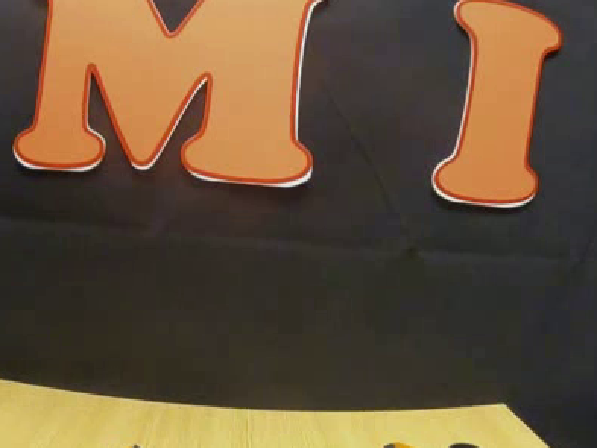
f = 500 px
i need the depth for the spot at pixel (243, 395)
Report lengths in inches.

roughly 25.3 inches

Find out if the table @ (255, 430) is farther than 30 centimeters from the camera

yes

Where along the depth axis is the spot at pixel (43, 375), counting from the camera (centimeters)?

roughly 60.4 centimeters

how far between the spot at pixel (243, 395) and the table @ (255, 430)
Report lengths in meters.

roughly 0.061 meters

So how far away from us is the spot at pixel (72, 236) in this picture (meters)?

roughly 0.550 meters

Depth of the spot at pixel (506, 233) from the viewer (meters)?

roughly 0.604 meters

